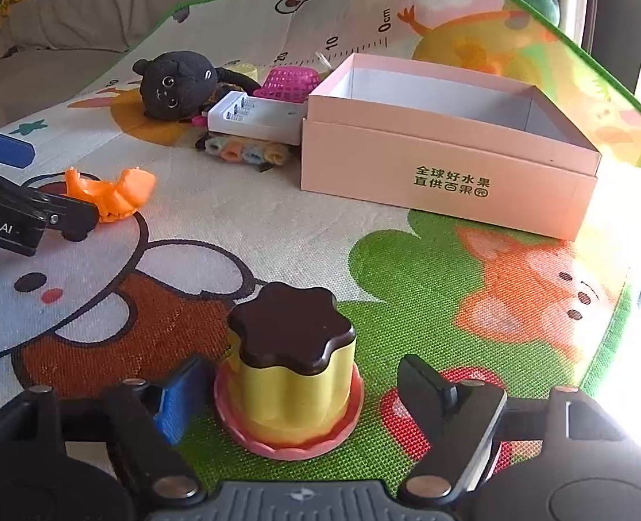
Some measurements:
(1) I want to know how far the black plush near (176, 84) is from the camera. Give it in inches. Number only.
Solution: 14.3
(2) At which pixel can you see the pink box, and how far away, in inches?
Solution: (446, 147), 9.8 inches
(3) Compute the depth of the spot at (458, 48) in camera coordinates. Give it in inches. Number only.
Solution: 19.8
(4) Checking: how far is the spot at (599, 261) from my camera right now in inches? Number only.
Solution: 9.8
